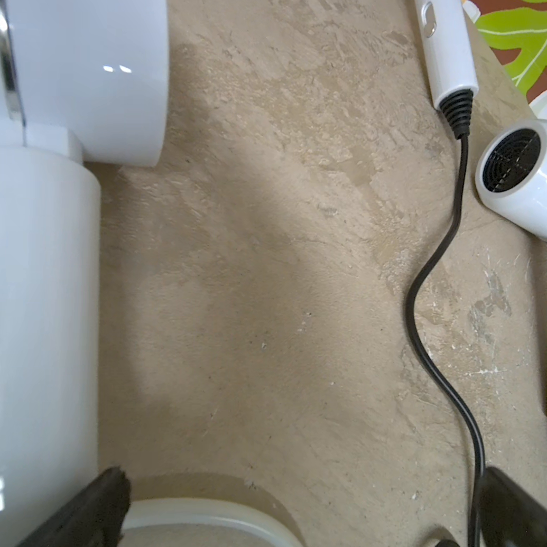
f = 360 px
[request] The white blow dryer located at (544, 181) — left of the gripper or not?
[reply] no
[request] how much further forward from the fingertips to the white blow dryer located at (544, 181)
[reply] Roughly 185 millimeters.
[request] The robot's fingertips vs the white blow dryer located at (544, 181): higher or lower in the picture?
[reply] Lower.
